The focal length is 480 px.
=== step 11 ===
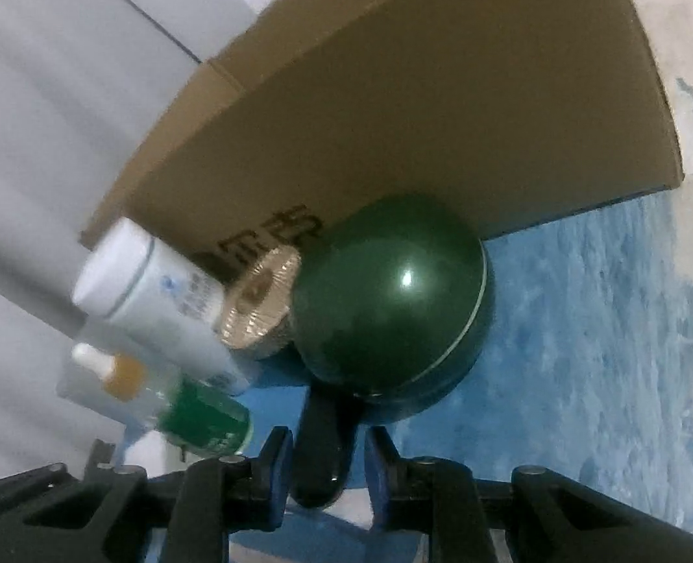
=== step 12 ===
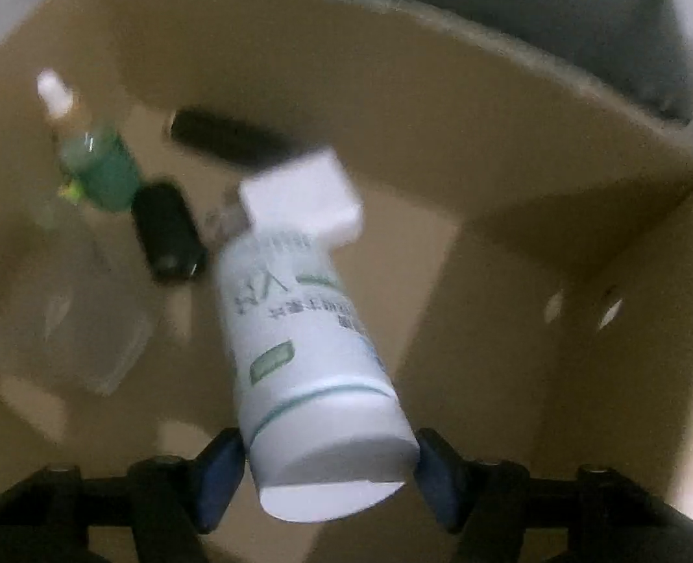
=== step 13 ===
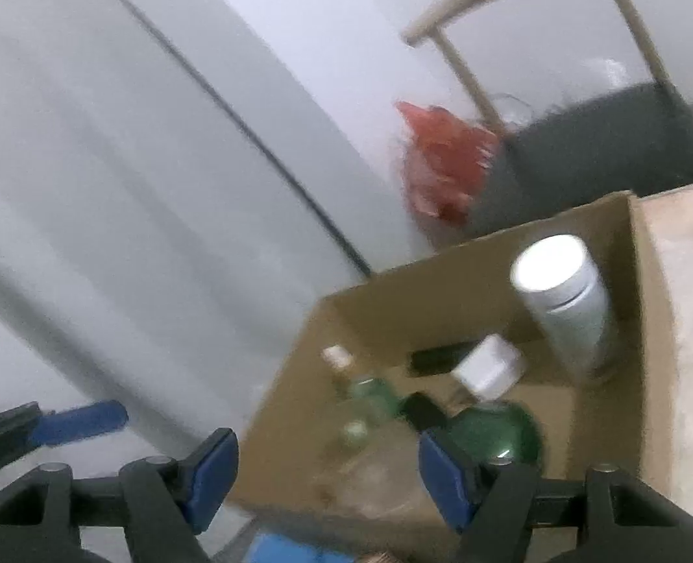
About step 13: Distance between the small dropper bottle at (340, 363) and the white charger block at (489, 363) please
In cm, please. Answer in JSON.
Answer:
{"answer_cm": 12.4}
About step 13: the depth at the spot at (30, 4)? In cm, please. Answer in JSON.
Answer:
{"answer_cm": 94.9}
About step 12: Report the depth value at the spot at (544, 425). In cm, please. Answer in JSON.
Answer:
{"answer_cm": 20.5}
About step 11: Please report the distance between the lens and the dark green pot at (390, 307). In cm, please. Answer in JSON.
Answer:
{"answer_cm": 15.7}
